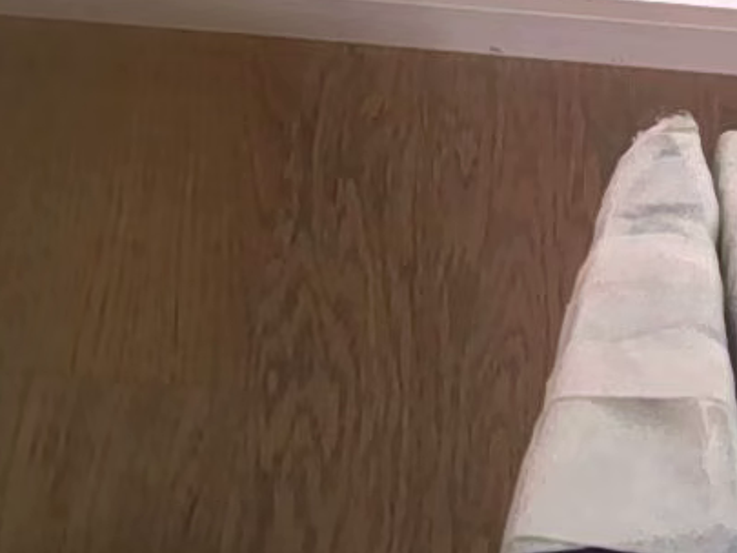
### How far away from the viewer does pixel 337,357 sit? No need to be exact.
I'd say 27 inches.

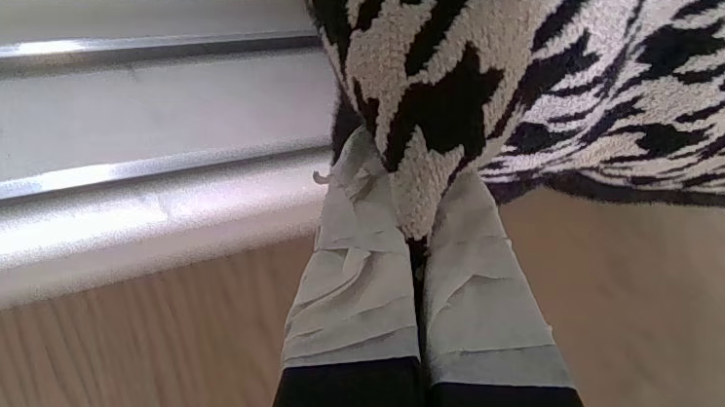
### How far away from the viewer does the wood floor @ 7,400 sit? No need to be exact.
I'd say 10 inches.

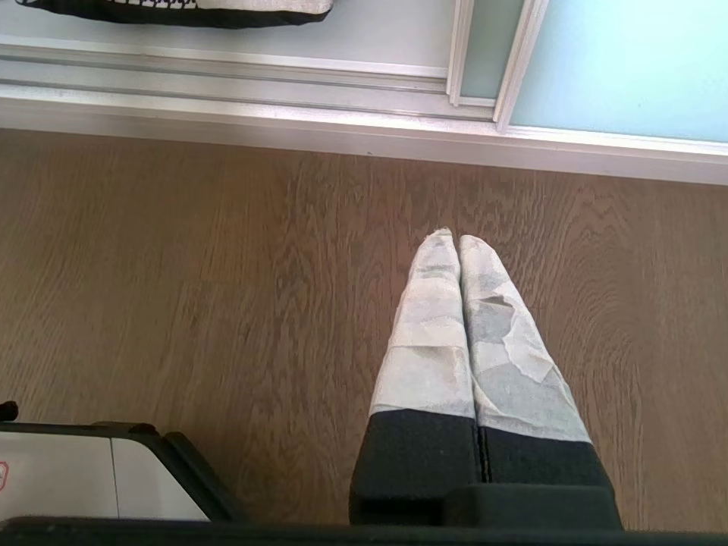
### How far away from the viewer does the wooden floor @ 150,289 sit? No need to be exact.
I'd say 28 inches.

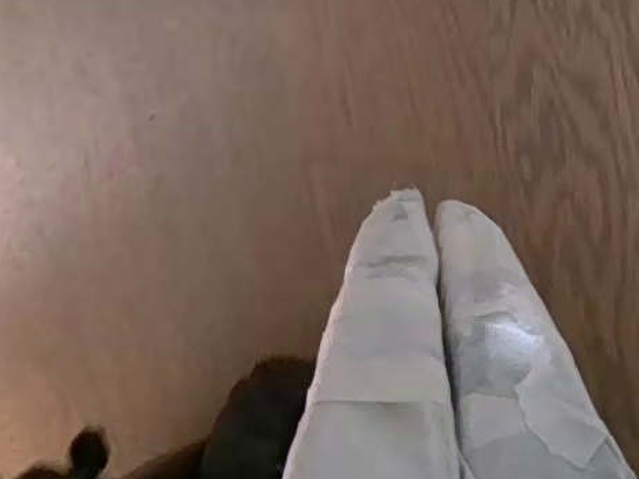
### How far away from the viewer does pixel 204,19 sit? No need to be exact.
I'd say 20 inches.

